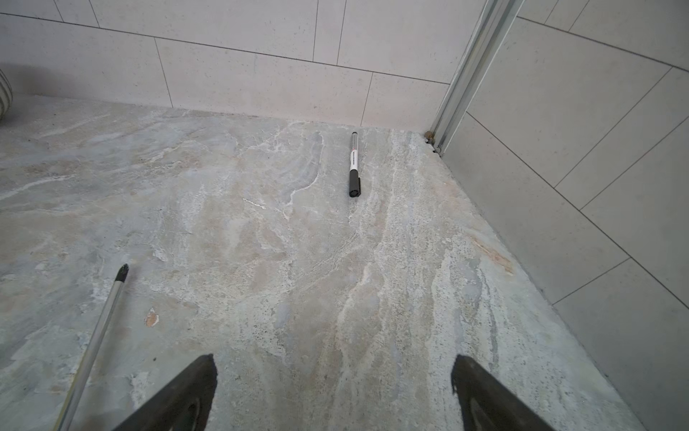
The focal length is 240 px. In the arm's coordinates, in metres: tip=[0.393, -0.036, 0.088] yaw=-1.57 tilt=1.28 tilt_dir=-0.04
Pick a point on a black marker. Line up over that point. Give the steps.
Black marker: at (355, 181)
Where the gripper would land: (319, 408)
Gap right in the picture ≈ 0.028 m
Gap up in the picture ≈ 0.212 m
Picture right, in the arm's axes = (cos(yaw), sin(yaw)) = (cos(-1.57), sin(-1.57)) = (0.001, -1.000)
Picture up, in the arm's axes = (-sin(yaw), cos(yaw)) = (1.000, 0.001)
Move = gap right × picture right + gap up × picture up = 0.028 × (0.001, -1.000) + 0.212 × (1.000, 0.001) = (0.212, -0.028) m
Target = tip + move = (0.393, -0.036) + (0.212, -0.028) = (0.605, -0.064) m
Distance to move = √(0.212² + (-0.028)²) = 0.214 m
Lined up before moving (within 0.02 m)? 0.214 ≥ 0.02, so no
